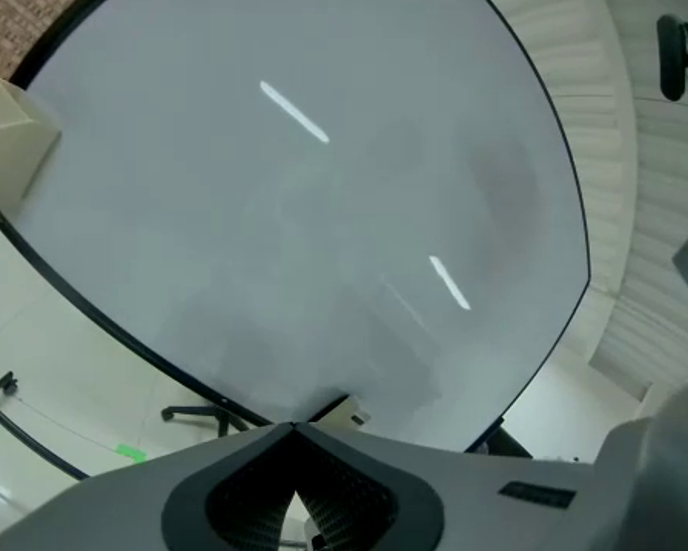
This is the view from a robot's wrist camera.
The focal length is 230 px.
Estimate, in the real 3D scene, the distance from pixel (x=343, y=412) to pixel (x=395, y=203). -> 30.1 cm
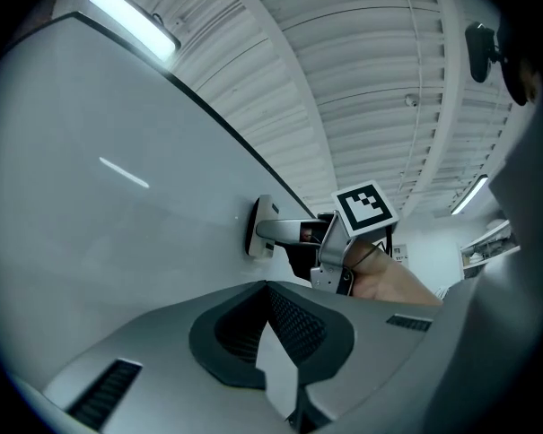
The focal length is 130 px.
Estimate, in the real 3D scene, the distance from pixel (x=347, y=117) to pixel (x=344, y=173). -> 94.7 cm
